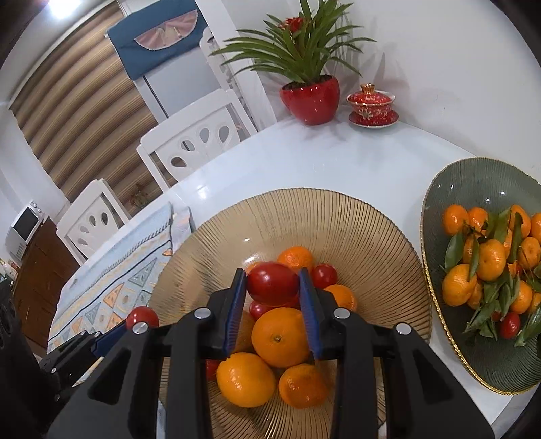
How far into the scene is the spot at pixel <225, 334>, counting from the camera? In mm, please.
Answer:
It's 72 mm away.
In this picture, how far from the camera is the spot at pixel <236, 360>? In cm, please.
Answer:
14.6 cm.
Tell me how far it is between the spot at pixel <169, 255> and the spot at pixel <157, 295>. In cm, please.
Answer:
It's about 12.6 cm.
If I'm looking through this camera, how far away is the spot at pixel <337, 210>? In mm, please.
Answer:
It's roughly 212 mm from the lens.
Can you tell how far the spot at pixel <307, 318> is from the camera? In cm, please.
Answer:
About 8.8 cm.
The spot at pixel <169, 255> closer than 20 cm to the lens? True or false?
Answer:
False
